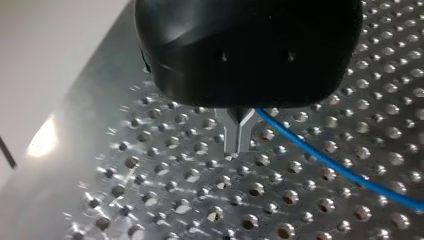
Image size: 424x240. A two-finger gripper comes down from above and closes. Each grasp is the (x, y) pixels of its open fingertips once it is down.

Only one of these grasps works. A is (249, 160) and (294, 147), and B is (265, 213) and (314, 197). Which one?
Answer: A

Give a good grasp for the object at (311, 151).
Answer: [[248, 133], [371, 158]]

